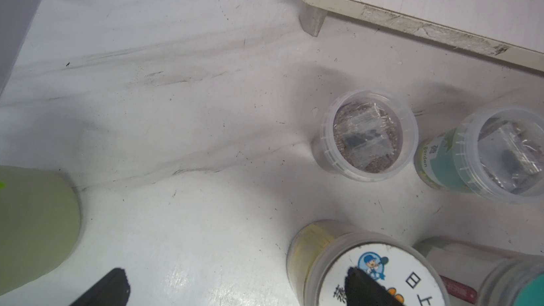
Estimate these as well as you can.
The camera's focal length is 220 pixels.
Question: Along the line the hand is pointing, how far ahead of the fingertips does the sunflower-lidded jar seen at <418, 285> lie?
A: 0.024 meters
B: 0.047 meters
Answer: A

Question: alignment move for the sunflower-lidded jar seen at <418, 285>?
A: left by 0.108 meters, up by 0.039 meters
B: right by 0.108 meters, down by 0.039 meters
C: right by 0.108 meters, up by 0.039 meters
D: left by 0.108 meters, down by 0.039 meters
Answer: B

